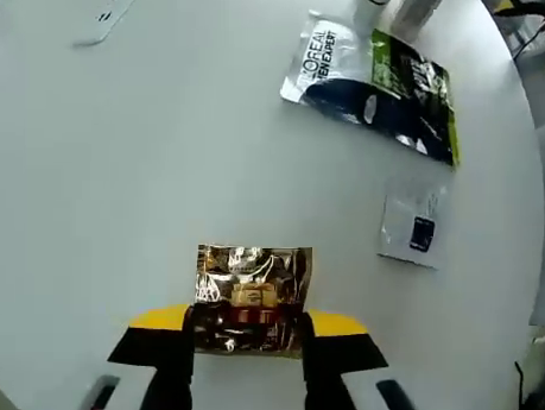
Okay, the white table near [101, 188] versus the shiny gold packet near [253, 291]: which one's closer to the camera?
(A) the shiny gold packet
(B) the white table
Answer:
A
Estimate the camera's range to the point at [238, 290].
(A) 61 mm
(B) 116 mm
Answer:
B
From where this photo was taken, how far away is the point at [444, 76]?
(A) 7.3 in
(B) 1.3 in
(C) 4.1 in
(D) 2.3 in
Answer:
A
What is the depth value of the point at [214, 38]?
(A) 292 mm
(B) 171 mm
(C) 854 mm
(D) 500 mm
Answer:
B
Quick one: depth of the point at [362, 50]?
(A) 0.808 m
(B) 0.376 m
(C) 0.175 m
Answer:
C
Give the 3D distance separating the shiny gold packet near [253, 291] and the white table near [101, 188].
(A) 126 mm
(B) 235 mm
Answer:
A
